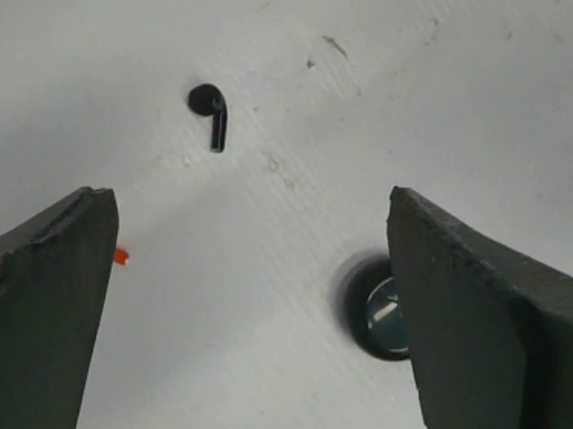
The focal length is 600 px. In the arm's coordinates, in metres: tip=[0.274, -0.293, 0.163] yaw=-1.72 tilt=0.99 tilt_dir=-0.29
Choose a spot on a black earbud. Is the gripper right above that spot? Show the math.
Black earbud: pixel (205, 98)
Spot straight below the gripper: (189, 192)
Gap right in the image ≈ 0.005 m
Gap up in the image ≈ 0.044 m
Image right, in the arm's axes = (cos(yaw), sin(yaw)) = (cos(-1.72), sin(-1.72)) = (-0.149, -0.989)
Image up, in the arm's axes = (-sin(yaw), cos(yaw)) = (0.989, -0.149)
Move = gap right · image right + gap up · image up = 0.005 · (-0.149, -0.989) + 0.044 · (0.989, -0.149) = (0.043, -0.012) m
Goal = tip + move = (0.274, -0.293) + (0.043, -0.012) = (0.317, -0.305) m
Distance to move = √(0.043² + (-0.012)²) = 0.045 m
Lined up (within 0.02 m)? 0.045 ≥ 0.02, so no
